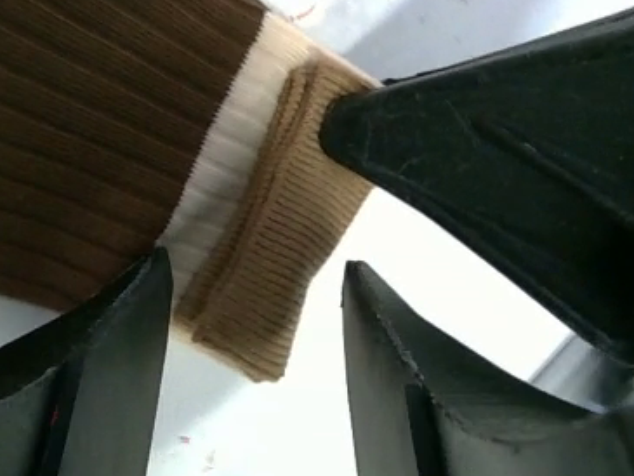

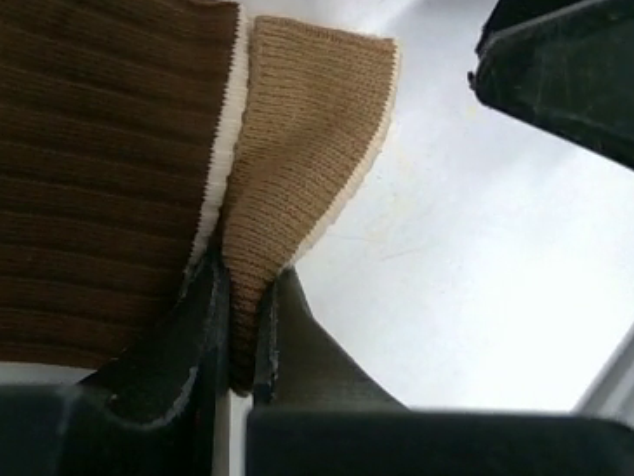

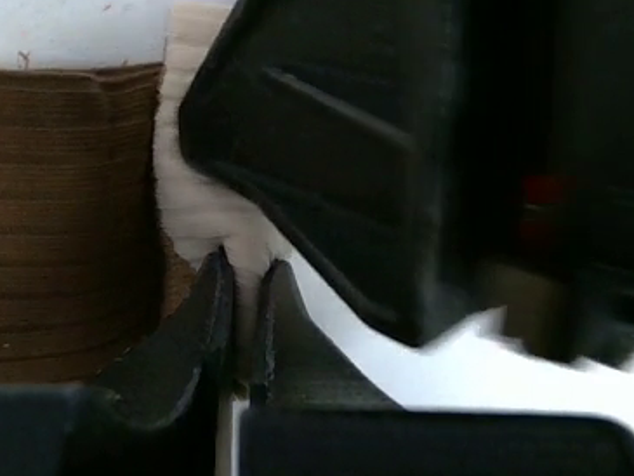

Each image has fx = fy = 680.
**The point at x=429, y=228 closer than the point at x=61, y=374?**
yes

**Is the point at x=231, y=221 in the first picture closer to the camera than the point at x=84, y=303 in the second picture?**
no

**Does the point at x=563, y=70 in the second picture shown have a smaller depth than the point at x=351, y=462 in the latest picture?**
no

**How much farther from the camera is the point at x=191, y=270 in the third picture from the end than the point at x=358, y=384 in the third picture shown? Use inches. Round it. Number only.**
3

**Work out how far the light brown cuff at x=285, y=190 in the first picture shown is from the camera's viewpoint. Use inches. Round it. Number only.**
6

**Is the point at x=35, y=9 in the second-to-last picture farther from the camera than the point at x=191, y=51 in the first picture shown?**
no

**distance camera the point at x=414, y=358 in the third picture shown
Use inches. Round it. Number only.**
8

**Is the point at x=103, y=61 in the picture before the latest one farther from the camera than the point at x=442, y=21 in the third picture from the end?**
no

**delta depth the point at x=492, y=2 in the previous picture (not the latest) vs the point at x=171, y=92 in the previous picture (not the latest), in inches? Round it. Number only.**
2

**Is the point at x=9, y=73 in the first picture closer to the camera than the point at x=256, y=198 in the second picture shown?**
yes

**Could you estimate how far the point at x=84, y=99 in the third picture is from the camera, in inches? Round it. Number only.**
6

